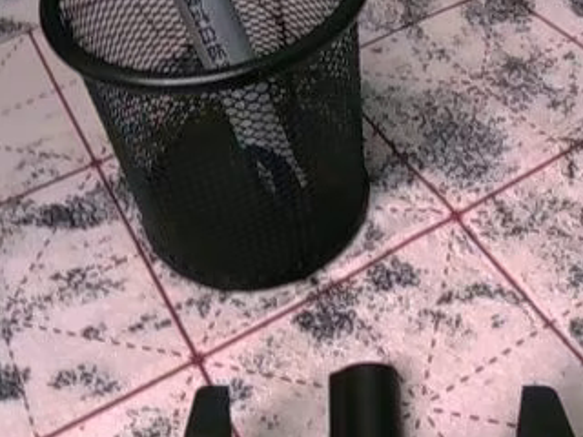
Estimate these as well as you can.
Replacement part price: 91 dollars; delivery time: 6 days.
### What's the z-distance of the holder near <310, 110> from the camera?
Around 19.7 centimeters.

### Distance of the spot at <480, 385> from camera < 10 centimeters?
No.

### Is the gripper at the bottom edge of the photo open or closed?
Open

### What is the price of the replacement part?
91 dollars

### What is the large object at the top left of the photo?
A black mesh pen holder

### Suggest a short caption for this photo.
Robot gripper near a desk organiser

